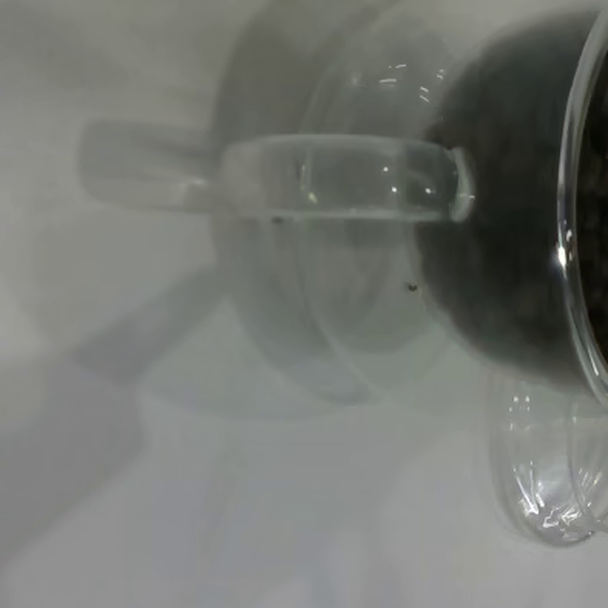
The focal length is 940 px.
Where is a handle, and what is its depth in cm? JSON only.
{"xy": [241, 187], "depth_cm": 21.6}
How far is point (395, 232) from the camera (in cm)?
24.8
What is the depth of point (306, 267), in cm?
23.5
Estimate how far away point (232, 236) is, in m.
0.218
